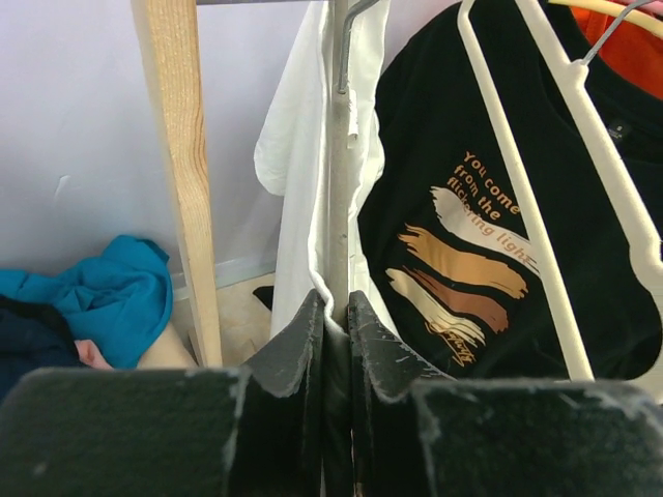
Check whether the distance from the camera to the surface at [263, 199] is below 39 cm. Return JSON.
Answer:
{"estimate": false}
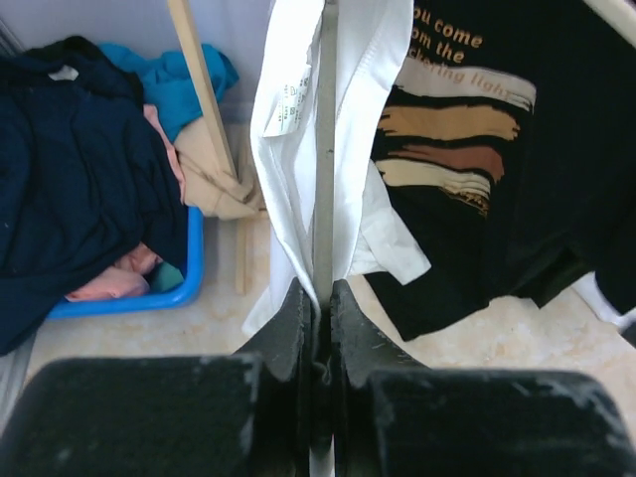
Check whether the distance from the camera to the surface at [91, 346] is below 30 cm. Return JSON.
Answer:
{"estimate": false}
